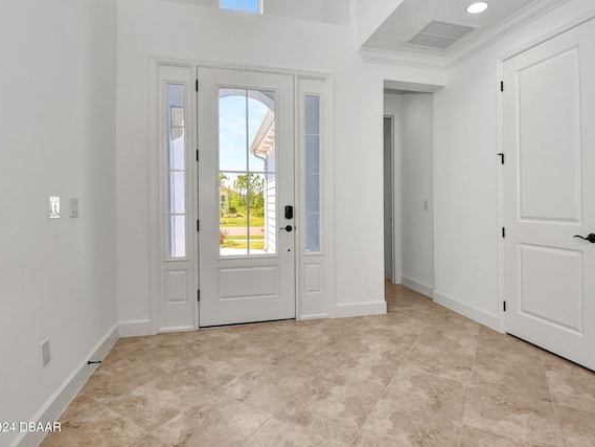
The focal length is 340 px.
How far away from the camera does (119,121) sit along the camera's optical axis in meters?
2.99

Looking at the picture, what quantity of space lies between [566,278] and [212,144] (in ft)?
10.1

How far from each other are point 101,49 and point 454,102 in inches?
130

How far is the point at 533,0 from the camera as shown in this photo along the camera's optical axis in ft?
8.22

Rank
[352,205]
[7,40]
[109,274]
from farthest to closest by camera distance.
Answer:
[352,205], [109,274], [7,40]

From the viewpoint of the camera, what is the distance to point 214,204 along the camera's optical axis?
3188 millimetres

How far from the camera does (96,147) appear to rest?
100 inches

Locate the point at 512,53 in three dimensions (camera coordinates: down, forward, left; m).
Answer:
(-1.44, 2.79, -1.84)

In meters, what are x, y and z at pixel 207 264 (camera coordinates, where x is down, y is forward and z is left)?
(0.38, 3.19, 0.84)

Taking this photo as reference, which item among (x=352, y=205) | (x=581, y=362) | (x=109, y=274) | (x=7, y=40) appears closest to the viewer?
(x=7, y=40)

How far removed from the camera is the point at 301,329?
3142mm

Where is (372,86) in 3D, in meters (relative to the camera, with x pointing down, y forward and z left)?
(-1.43, 3.49, -0.79)

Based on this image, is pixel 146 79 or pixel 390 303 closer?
pixel 146 79

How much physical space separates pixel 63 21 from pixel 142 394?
7.39ft

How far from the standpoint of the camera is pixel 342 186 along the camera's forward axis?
11.3 ft

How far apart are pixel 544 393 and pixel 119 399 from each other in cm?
256

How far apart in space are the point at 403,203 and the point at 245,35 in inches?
118

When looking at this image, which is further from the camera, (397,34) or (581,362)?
(397,34)

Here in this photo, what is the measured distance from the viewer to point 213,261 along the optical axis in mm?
3203

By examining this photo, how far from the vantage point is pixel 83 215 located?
2311 millimetres

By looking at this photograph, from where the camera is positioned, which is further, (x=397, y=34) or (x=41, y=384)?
(x=397, y=34)

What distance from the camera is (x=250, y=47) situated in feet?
10.6

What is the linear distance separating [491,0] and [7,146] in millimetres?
3234
